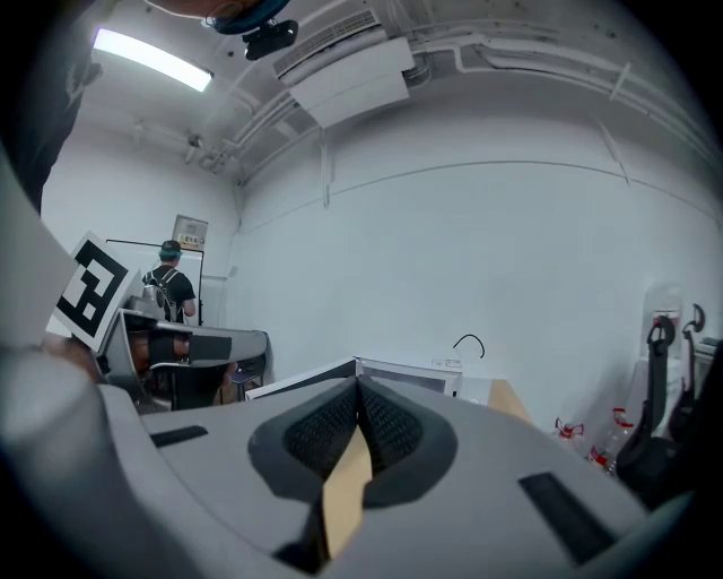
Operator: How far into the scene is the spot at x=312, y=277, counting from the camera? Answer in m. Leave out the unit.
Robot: 1.34
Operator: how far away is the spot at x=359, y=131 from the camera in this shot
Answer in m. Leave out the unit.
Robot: 1.25
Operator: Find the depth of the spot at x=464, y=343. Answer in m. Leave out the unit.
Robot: 0.67
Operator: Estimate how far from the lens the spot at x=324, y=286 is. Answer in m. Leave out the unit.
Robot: 1.28
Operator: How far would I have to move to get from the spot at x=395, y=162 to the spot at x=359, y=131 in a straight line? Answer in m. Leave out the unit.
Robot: 0.61
